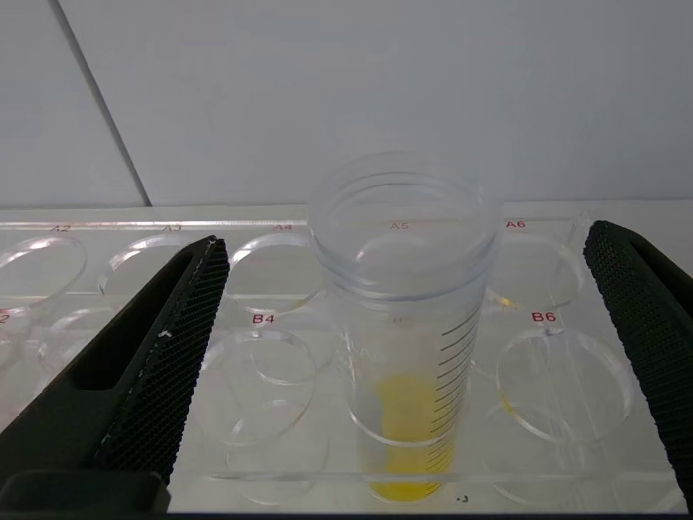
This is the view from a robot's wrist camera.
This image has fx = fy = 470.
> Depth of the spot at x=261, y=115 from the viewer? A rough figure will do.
24 cm
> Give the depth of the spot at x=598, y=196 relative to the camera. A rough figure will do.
26 cm
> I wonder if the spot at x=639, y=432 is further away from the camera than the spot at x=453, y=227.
No
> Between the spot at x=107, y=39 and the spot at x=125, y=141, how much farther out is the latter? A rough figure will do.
4 cm
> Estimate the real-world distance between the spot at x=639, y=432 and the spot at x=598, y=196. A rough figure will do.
14 cm
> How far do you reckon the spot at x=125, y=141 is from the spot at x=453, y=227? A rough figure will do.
17 cm
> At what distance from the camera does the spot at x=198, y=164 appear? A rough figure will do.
26 cm
